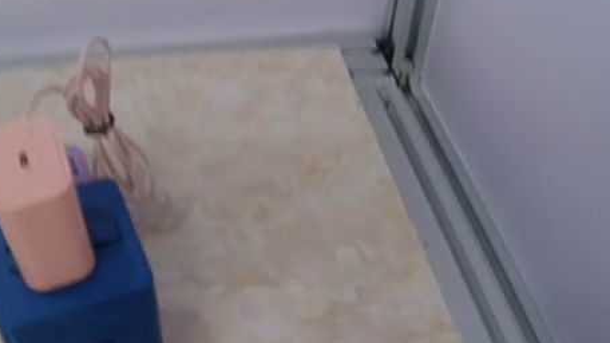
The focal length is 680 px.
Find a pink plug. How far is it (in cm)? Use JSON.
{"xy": [36, 220], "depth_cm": 20.8}
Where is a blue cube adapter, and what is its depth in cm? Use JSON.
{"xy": [75, 300], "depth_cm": 23.3}
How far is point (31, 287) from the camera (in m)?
0.232
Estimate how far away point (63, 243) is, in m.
0.219
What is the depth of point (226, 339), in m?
0.333
